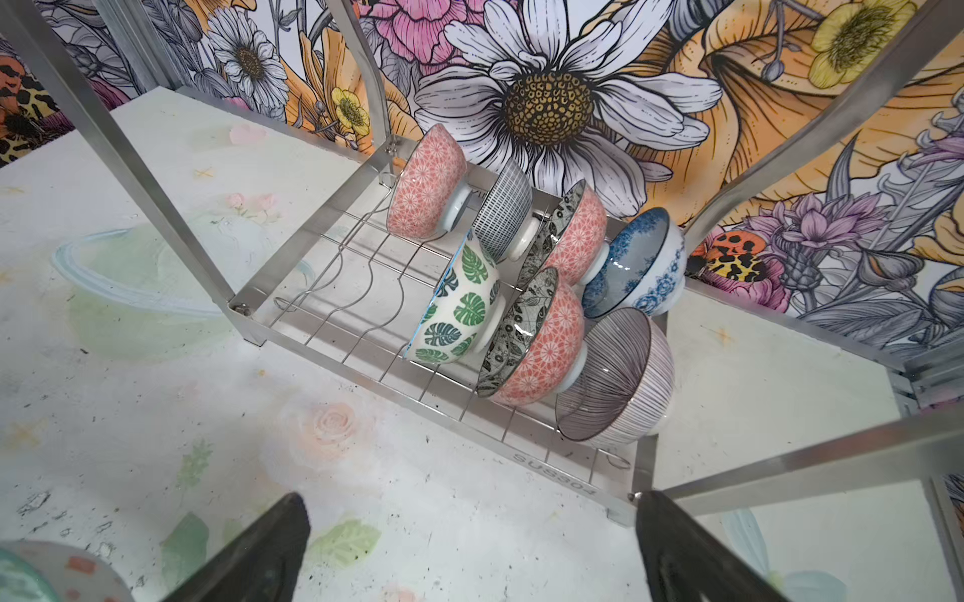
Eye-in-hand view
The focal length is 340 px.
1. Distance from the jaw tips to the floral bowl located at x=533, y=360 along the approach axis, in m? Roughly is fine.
0.13 metres
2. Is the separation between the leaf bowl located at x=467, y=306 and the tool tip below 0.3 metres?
yep
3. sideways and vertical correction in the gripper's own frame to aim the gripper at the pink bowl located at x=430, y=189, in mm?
left 36 millimetres, then up 46 millimetres
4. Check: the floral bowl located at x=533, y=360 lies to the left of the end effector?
nope
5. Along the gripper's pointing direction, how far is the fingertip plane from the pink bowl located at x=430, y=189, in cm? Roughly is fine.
27 centimetres
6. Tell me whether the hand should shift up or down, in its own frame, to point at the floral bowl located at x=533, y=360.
down
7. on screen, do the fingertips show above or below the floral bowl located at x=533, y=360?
below
